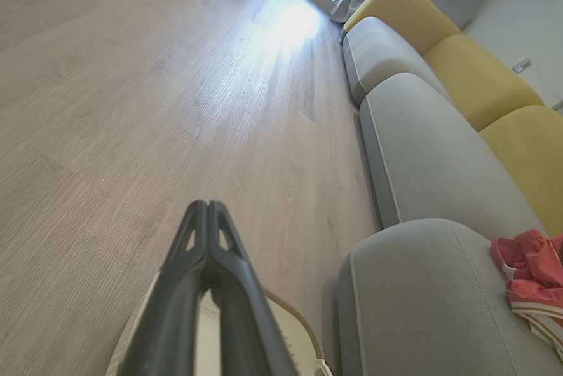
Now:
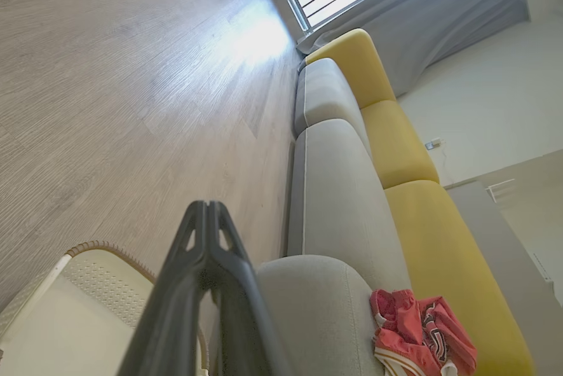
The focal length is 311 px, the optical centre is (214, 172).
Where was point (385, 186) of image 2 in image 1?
[478, 127]
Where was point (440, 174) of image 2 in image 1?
[541, 94]
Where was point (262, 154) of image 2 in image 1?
[326, 136]
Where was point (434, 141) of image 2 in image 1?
[522, 61]
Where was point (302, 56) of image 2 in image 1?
[340, 25]
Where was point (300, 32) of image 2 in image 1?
[329, 3]
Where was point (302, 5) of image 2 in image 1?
out of view
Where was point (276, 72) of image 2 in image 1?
[316, 51]
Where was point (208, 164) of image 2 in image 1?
[272, 161]
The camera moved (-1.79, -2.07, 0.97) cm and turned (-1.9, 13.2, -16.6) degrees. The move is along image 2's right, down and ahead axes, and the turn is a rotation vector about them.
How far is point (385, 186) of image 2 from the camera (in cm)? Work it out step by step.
In image 1: (478, 127)
Lens distortion: too large to triangulate
Depth by eye ≈ 199.0 cm
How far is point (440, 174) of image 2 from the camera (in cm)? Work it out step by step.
In image 1: (541, 94)
Lens distortion: too large to triangulate
Depth by eye ≈ 218.1 cm
